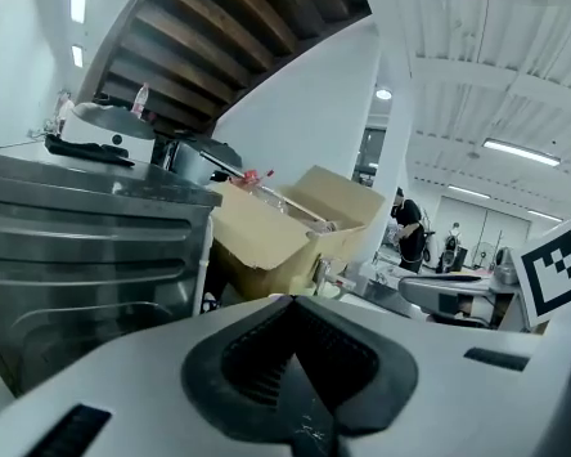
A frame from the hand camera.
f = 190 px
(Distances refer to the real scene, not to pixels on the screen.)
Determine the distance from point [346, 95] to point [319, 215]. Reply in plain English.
The real-world distance between point [346, 95] and point [319, 215] is approximately 96 cm.
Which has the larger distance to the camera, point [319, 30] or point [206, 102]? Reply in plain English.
Of the pair point [319, 30] and point [206, 102], the one farther out is point [206, 102].
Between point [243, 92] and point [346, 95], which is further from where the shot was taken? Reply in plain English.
Comparing how far point [346, 95] and point [243, 92] are from the camera, the farther is point [243, 92].
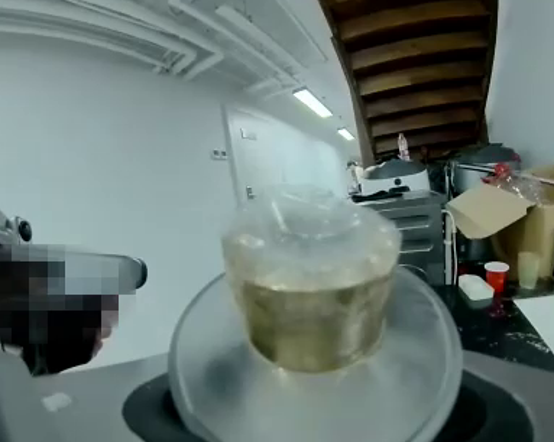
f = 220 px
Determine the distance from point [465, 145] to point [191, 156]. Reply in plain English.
The real-world distance between point [465, 145] and point [191, 156] is approximately 294 cm.
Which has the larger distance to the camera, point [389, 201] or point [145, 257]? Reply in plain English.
Of the pair point [389, 201] and point [145, 257], the one farther out is point [145, 257].
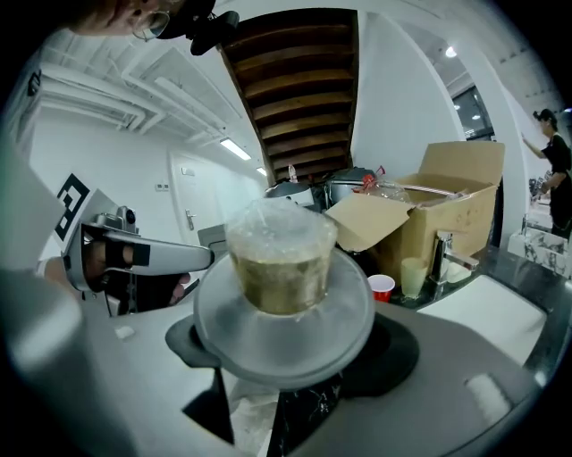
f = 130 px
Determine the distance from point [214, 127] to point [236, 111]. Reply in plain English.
The real-world distance between point [214, 127] and point [236, 111] is approximately 47 cm.
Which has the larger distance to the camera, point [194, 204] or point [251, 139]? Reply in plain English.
Of the pair point [194, 204] and point [251, 139], the one farther out is point [251, 139].
